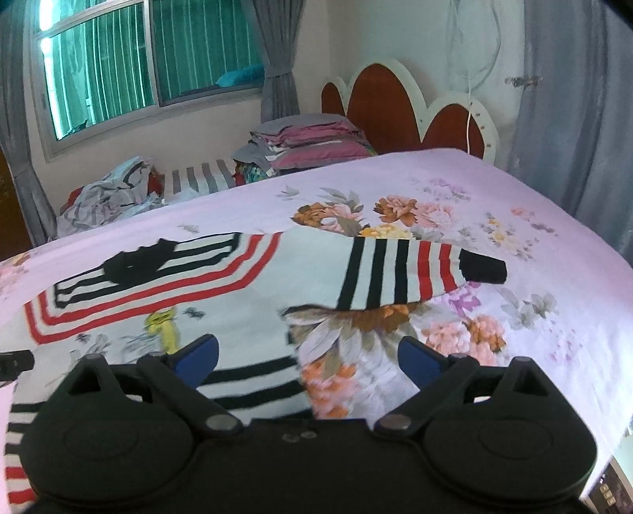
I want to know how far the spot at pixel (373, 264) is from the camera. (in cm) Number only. 42.5
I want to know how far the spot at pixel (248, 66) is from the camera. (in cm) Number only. 172.6
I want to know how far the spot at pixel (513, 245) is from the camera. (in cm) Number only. 45.8
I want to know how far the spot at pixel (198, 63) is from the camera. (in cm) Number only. 156.8
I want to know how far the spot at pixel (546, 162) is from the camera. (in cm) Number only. 64.5
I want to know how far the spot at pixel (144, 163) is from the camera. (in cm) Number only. 140.0
